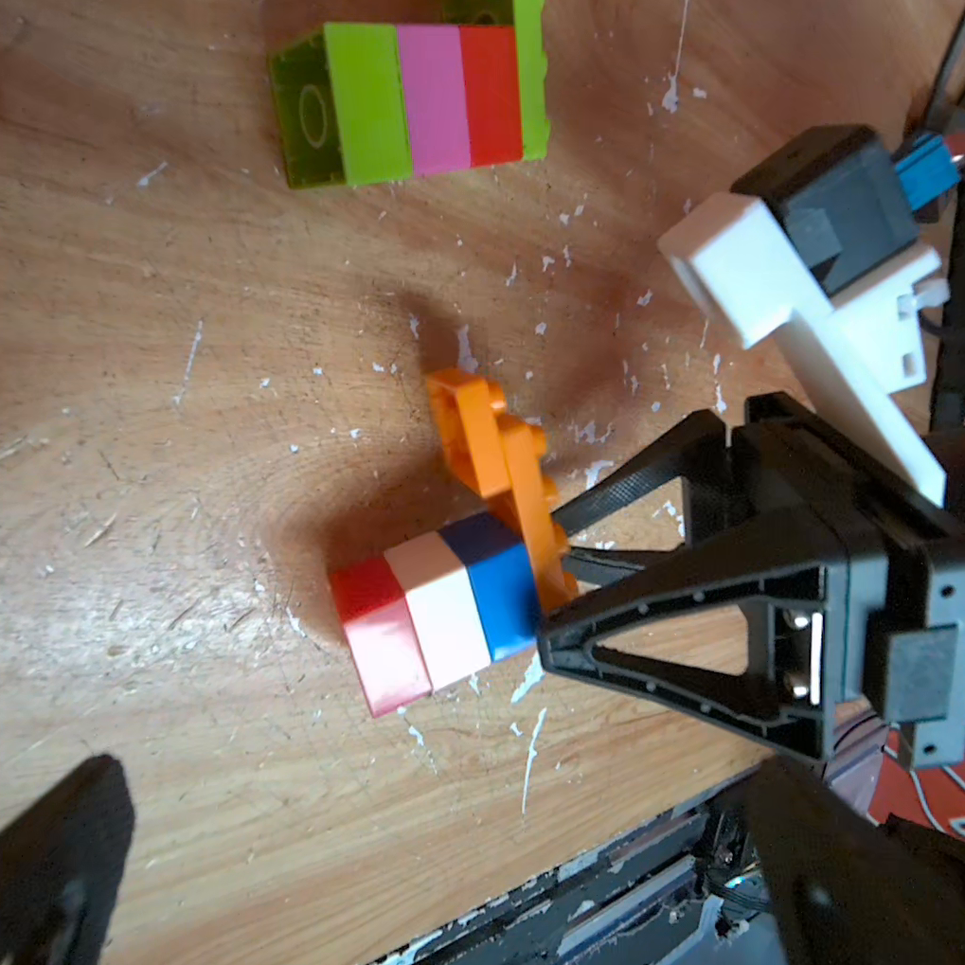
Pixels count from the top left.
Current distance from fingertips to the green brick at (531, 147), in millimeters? 153 millimeters
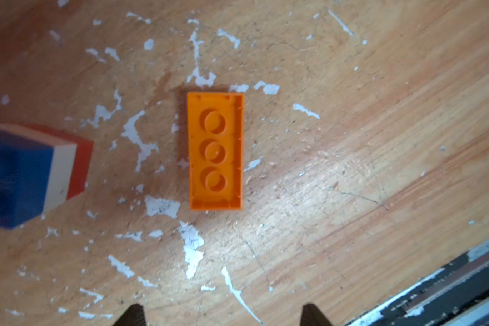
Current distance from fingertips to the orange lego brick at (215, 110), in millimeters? 98 millimeters
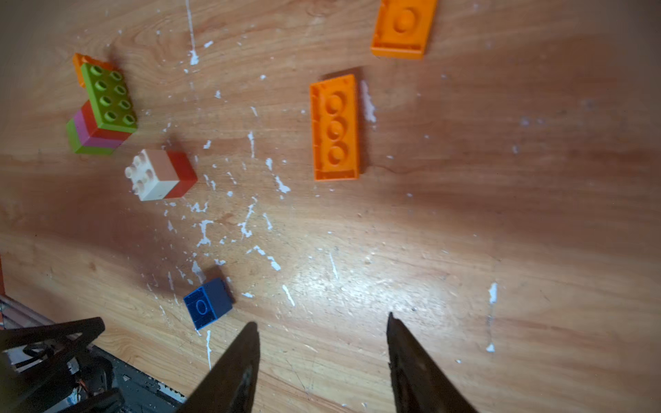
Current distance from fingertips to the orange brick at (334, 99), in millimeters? 133 millimeters
